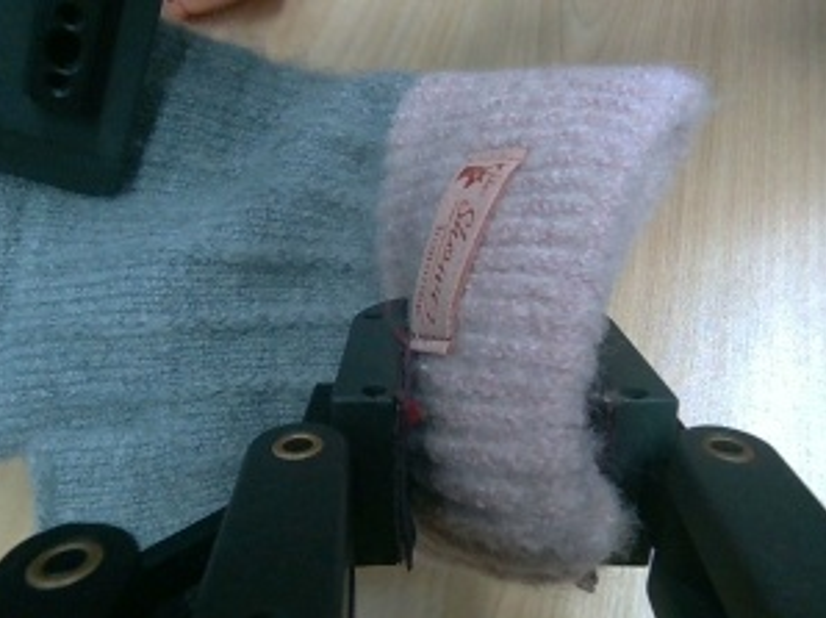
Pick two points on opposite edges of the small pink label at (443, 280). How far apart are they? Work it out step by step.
True size ≈ 3.5 cm
Opposite edges: (416, 351), (494, 149)
Size in the image = √((494 − 416)² + (351 − 149)²) = 217 px
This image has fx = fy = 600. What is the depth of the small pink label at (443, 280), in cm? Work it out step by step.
Depth = focal length × true size / size in the image = 600 × 3.5 / 217 = 9.7 cm
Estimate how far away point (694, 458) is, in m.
0.071
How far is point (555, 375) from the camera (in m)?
0.080
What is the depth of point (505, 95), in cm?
10.4
